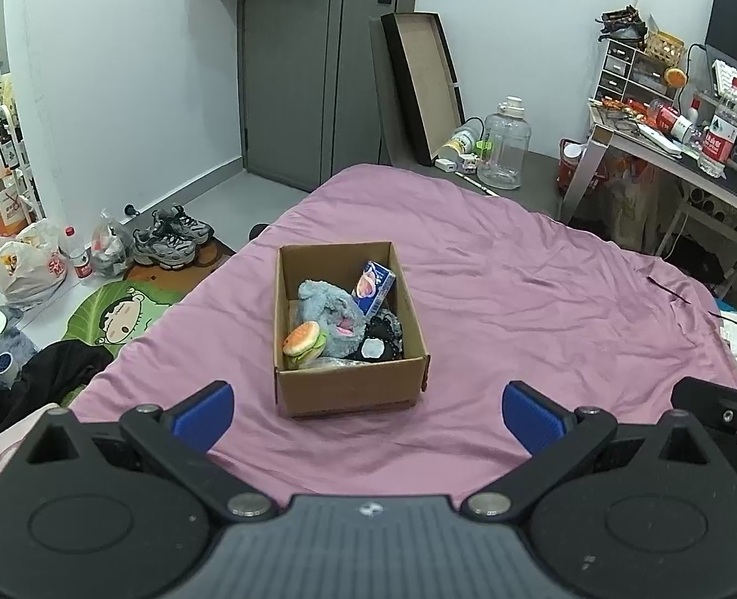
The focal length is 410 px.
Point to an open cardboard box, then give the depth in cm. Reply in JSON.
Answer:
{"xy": [352, 388], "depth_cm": 42.6}

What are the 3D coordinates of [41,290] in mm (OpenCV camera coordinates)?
(-1161, -22, 1114)

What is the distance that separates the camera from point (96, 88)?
3.393 feet

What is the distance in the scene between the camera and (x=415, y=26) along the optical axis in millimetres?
990

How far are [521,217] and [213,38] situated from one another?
1431 millimetres

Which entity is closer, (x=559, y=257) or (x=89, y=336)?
(x=559, y=257)

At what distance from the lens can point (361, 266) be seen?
0.574m

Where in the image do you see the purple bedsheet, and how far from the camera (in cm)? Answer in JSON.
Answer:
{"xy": [512, 305], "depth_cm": 61.7}

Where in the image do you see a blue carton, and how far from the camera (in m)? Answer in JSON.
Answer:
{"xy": [374, 286], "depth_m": 0.532}

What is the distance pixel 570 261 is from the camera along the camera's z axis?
2.292 feet

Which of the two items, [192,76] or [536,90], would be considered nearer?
[536,90]

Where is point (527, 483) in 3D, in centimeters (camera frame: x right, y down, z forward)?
(2.9, 3.4, 6.6)

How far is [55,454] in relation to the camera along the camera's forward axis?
70 mm

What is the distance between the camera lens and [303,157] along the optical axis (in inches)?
67.13

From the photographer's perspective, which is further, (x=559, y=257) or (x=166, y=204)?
(x=166, y=204)

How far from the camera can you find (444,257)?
69.6cm

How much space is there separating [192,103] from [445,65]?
1020mm

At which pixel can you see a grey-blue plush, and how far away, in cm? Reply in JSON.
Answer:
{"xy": [333, 313], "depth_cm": 50.4}

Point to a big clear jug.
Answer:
(506, 145)

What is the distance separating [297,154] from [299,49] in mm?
474

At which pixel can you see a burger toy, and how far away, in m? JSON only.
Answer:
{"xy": [304, 342], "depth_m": 0.432}

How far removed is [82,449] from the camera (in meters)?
0.066

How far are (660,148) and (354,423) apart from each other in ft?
2.579
